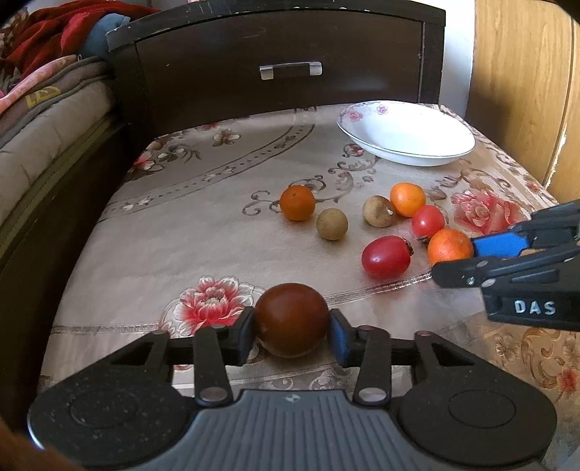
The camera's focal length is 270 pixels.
Q1. What's the minimum gripper opening that fits around the dark brown-red round fruit at (291, 319)? (Unit: cm) Format: JSON
A1. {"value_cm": 3.7}

Q2. camera to the dark brown-red round fruit at (291, 319) distance pls
(Unit: cm) Format: JSON
A2. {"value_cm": 12.5}

Q3. What's the depth to the floral cloth at (203, 203)? (Unit: cm) Format: JSON
A3. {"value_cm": 26.4}

Q4. Using depth, how far is the dark brown-red round fruit at (291, 319) from the floral cloth at (203, 203)? (Unit: cm) Format: JSON
A4. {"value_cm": 18.4}

